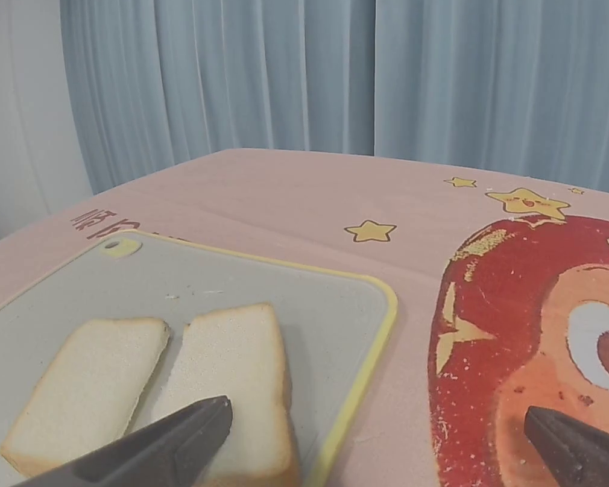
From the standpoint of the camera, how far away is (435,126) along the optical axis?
0.810m

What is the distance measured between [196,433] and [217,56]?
147.3cm

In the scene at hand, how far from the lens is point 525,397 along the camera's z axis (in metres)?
0.087

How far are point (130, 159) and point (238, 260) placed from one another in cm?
231.3

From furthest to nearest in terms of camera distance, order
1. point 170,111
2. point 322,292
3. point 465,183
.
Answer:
point 170,111 > point 465,183 > point 322,292

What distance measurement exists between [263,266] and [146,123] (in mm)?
1968

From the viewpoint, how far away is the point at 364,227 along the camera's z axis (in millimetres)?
232

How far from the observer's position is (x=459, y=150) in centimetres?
79.1

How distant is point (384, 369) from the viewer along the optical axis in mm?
112

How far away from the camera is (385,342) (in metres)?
0.125

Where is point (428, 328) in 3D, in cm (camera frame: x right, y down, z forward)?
(5.4, 3.8, 12.9)

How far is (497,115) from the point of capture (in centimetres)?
70.6

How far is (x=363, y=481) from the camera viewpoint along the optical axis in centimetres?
7.6

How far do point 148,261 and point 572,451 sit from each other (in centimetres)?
24.4

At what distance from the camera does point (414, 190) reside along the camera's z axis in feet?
0.982

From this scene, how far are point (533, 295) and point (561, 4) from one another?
2.719 feet

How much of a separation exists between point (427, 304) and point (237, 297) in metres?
0.097

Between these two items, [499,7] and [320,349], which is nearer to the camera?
[320,349]

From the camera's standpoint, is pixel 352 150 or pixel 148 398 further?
pixel 352 150

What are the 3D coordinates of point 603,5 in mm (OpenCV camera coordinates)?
(639, -576, 404)

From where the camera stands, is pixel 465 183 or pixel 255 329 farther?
pixel 465 183

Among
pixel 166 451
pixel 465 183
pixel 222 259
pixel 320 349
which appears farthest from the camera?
pixel 465 183

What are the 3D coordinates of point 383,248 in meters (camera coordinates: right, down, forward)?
(0.051, 0.003, 0.200)
